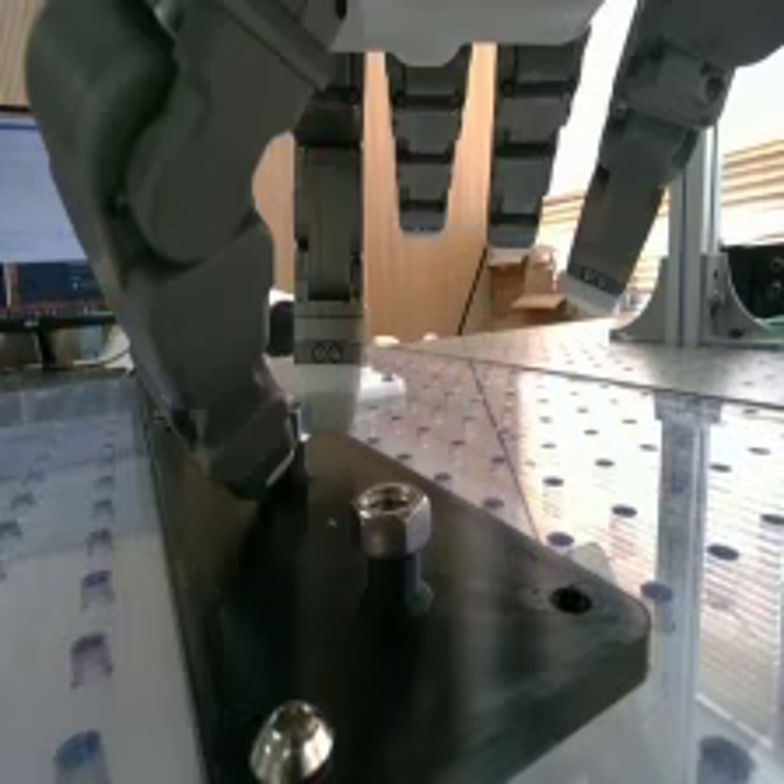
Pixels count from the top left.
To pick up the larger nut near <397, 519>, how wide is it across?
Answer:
1.1 cm.
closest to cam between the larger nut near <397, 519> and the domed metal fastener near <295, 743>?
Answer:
The domed metal fastener.
